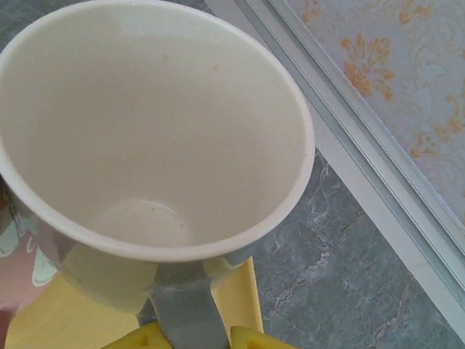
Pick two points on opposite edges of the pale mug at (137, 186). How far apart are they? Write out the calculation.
Physical size ≈ 8.2 cm
Edges: (61, 269), (265, 49)
Apparent size = √((265 − 61)² + (269 − 49)²) = 300 px
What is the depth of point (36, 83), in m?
0.10
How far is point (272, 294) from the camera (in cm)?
18.8
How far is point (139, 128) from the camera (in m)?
0.14
